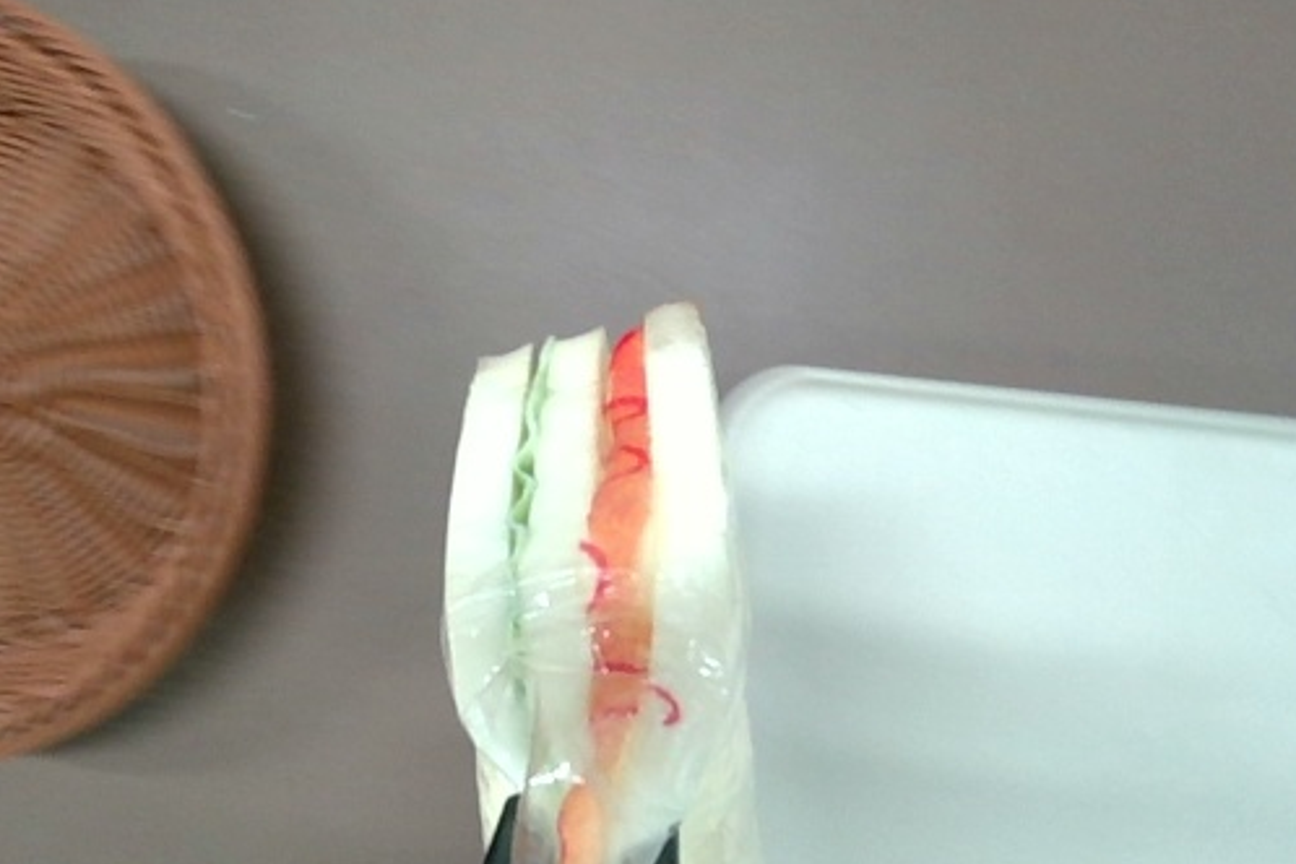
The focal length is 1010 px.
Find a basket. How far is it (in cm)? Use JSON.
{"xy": [53, 370], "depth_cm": 40.7}
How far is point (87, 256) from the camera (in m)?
0.400
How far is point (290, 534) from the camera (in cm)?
42.3
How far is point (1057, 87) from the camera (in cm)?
38.5
